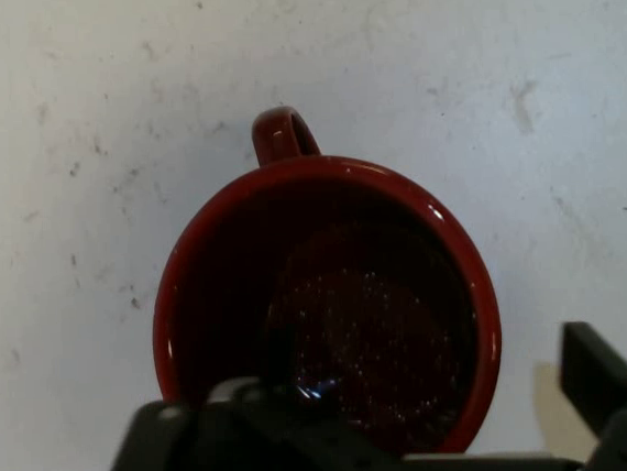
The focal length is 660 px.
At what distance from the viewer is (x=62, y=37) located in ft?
1.03

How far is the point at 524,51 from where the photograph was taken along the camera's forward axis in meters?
0.27

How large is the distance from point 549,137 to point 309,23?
110mm

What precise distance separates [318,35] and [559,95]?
0.332 feet

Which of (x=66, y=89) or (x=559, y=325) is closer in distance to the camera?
(x=559, y=325)

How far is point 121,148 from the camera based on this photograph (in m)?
0.30

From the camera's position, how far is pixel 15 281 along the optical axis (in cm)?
31.1

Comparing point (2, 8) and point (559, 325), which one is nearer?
point (559, 325)

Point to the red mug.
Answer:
[326, 300]

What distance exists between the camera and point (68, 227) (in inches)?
12.09

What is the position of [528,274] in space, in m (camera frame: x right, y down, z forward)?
(0.082, 0.015, 0.258)

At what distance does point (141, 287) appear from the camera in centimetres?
29.6

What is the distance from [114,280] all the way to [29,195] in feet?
0.20

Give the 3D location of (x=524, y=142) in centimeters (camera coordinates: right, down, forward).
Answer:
(8.2, -3.6, 26.2)

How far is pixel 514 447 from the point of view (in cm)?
25.5

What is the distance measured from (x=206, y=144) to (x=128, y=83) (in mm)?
49

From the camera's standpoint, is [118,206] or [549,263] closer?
[549,263]

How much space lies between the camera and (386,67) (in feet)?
0.91
